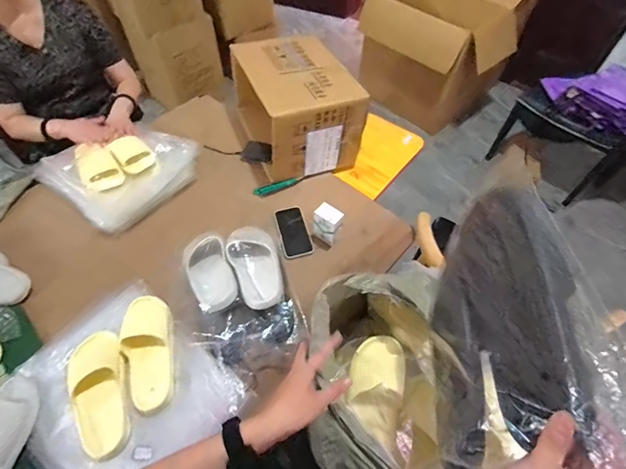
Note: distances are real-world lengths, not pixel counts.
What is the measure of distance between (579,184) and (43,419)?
2111 millimetres

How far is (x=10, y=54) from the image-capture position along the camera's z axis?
40.12 inches

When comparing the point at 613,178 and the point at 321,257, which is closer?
the point at 321,257

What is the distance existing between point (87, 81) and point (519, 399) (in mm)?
1427

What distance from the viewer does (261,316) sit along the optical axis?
72.8cm

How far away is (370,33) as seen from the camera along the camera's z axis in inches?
75.91

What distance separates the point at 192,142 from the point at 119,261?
1.344 feet

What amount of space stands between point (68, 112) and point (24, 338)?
0.785 m

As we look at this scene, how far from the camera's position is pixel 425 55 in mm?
1862

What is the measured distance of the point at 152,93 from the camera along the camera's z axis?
6.479 ft

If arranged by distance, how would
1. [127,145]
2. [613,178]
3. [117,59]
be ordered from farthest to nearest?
1. [613,178]
2. [117,59]
3. [127,145]

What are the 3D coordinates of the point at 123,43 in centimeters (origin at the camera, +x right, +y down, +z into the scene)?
(-101.9, -102.6, 185.2)

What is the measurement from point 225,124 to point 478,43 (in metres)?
1.396

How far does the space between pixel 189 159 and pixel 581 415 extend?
1.016 meters

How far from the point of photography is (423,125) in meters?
2.069

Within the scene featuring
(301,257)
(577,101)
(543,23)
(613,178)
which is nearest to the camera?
(301,257)

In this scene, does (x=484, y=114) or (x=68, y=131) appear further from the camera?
(x=484, y=114)

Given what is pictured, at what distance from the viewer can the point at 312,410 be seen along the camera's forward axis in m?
0.437

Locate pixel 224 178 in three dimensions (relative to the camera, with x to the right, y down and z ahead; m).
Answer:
(-0.274, -0.175, 1.065)

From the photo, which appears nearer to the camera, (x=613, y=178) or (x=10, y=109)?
(x=10, y=109)

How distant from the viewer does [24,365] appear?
716mm

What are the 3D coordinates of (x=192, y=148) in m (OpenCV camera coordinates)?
(-0.363, -0.258, 1.036)

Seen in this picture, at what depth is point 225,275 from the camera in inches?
30.37
